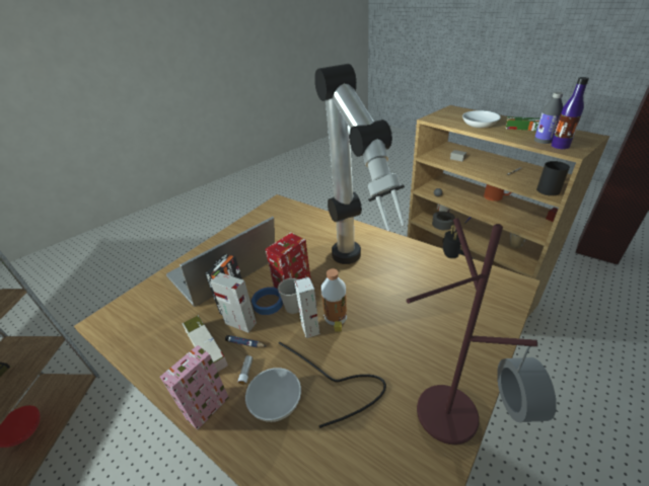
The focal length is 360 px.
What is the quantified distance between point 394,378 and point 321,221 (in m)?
0.727

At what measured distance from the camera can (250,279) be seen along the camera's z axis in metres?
1.181

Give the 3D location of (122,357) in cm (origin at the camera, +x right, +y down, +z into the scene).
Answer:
(-55.0, 31.3, 96.7)

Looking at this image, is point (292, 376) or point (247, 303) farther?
point (247, 303)

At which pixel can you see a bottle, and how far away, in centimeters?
(334, 298), 93.8 centimeters

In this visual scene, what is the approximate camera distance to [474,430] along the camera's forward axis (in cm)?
74.0

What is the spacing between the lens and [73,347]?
159.1 cm

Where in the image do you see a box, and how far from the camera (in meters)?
(288, 259), 1.030 meters

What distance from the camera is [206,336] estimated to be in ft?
3.135

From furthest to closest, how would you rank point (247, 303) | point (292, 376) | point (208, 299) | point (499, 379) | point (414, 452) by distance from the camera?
point (208, 299) → point (247, 303) → point (292, 376) → point (414, 452) → point (499, 379)

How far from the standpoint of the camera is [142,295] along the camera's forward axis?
1160mm

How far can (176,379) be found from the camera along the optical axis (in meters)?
0.705

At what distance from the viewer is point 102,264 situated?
8.015 feet

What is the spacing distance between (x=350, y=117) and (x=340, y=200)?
0.264m

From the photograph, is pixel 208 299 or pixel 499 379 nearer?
pixel 499 379

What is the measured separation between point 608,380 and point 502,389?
128.0 cm

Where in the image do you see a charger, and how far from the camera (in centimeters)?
[451, 244], 65.6 centimeters

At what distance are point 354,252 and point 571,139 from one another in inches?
34.23

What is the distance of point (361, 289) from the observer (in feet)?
3.646

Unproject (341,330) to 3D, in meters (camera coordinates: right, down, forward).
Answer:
(0.046, 0.242, 0.982)
